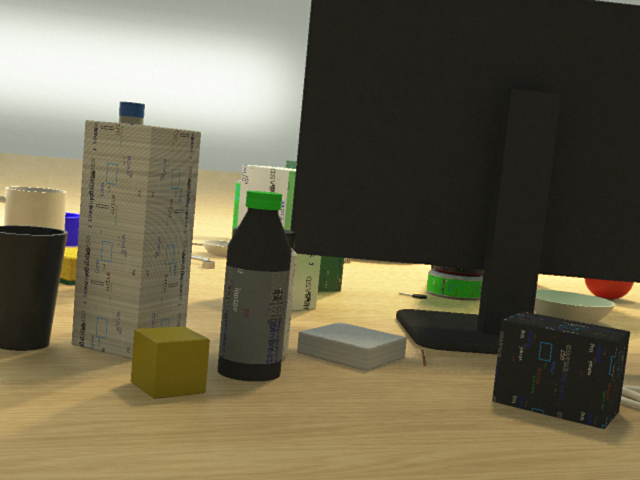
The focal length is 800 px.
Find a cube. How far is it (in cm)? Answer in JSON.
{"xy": [169, 361], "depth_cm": 59.6}
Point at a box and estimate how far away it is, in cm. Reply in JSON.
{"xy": [561, 368], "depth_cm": 63.7}
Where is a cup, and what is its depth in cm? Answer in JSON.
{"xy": [29, 284], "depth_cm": 67.6}
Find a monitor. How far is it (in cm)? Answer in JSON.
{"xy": [473, 146], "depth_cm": 89.3}
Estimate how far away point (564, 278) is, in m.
1.518
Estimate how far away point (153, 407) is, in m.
0.575
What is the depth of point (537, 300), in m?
1.036
